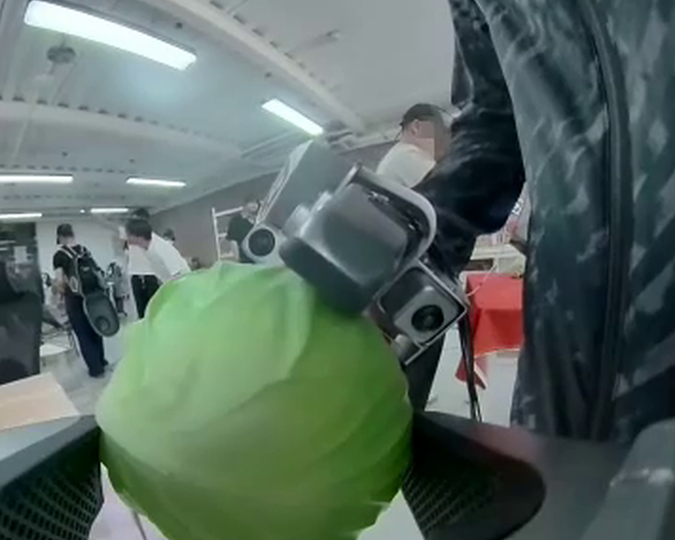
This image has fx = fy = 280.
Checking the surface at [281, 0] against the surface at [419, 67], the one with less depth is the surface at [281, 0].
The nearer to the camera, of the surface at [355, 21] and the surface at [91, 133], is the surface at [355, 21].
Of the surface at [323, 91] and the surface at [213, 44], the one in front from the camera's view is the surface at [213, 44].
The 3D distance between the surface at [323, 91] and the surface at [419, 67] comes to 1.16m.
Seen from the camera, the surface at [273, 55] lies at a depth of 2.18m.
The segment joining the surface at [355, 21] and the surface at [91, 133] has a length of 3.37m.
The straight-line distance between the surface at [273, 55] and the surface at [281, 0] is 0.55m.
